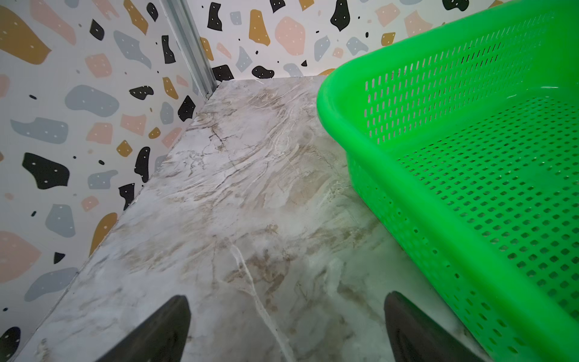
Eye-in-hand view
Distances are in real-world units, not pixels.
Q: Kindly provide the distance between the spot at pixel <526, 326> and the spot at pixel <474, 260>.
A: 0.020 metres.
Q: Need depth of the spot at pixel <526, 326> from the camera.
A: 0.064 metres.
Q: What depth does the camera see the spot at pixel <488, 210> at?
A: 0.180 metres.
